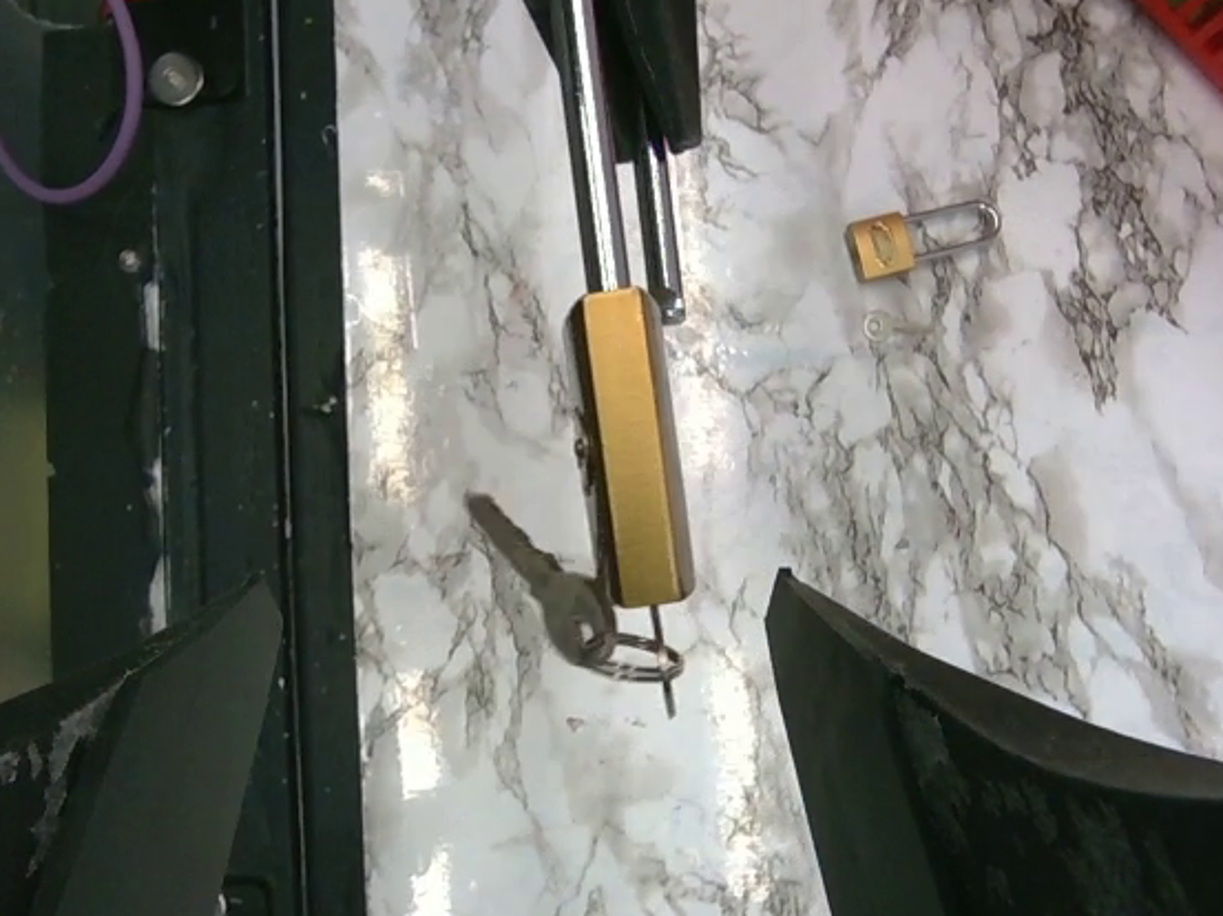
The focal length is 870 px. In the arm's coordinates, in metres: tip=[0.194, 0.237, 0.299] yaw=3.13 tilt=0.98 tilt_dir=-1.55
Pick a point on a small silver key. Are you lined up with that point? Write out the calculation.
Small silver key: at (580, 620)
Going straight down, the gripper lands at: (570, 594)
Error right in the image ≈ 0.005 m
Error up in the image ≈ -0.014 m
Image right, in the arm's axes = (cos(yaw), sin(yaw)) = (cos(3.13), sin(3.13)) = (-1.000, 0.012)
Image up, in the arm's axes = (-sin(yaw), cos(yaw)) = (-0.012, -1.000)
Move = error right × image right + error up × image up = 0.005 × (-1.000, 0.012) + (-0.014) × (-0.012, -1.000) = (-0.005, 0.014) m
New position = tip + move = (0.194, 0.237) + (-0.005, 0.014) = (0.189, 0.251) m
Length of the move = √((-0.005)² + 0.014²) = 0.015 m
Lined up (within 0.02 m)? 0.015 < 0.02, so yes
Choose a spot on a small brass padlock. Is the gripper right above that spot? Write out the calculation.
Small brass padlock: at (885, 251)
Going straight down, the gripper lands at: (570, 594)
Error right in the image ≈ 0.159 m
Error up in the image ≈ 0.166 m
Image right, in the arm's axes = (cos(yaw), sin(yaw)) = (cos(3.13), sin(3.13)) = (-1.000, 0.012)
Image up, in the arm's axes = (-sin(yaw), cos(yaw)) = (-0.012, -1.000)
Move = error right × image right + error up × image up = 0.159 × (-1.000, 0.012) + 0.166 × (-0.012, -1.000) = (-0.161, -0.164) m
New position = tip + move = (0.194, 0.237) + (-0.161, -0.164) = (0.033, 0.073) m
Length of the move = √((-0.161)² + (-0.164)²) = 0.230 m
Lined up (within 0.02 m)? 0.230 ≥ 0.02, so no
